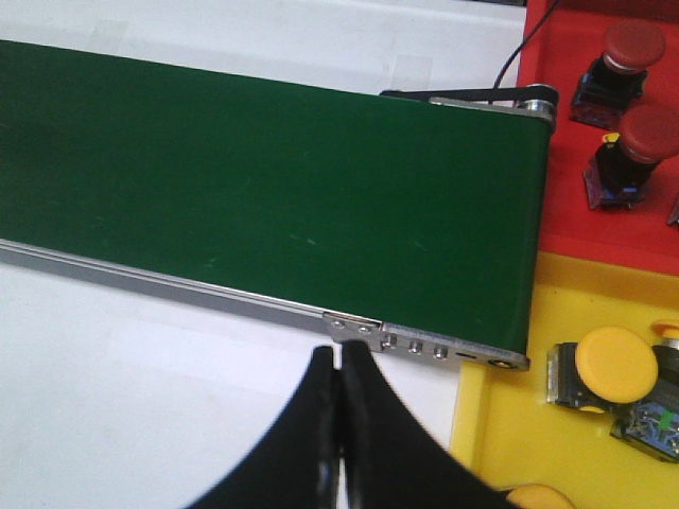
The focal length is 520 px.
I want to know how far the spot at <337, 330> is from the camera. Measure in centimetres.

31.4 centimetres

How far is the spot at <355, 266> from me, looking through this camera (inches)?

11.8 inches

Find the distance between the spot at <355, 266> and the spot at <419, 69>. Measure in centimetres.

21.6 centimetres

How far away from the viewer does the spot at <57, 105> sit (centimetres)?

36.5 centimetres

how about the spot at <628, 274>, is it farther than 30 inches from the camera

no

